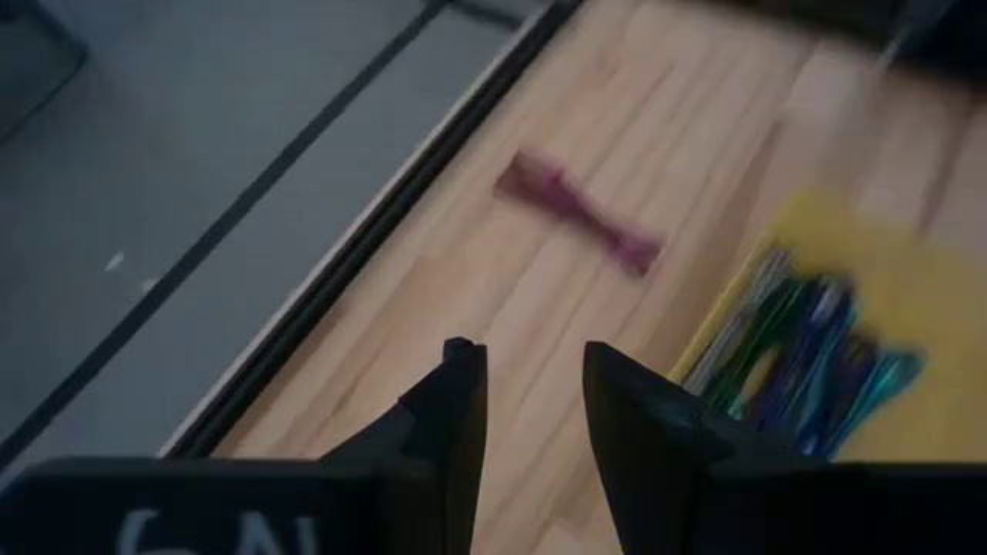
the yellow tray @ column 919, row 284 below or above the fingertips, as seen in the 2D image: above
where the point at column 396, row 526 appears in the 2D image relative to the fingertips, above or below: below
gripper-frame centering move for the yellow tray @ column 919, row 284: 32 centimetres to the right and 8 centimetres down
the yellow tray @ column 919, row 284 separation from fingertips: 43 centimetres
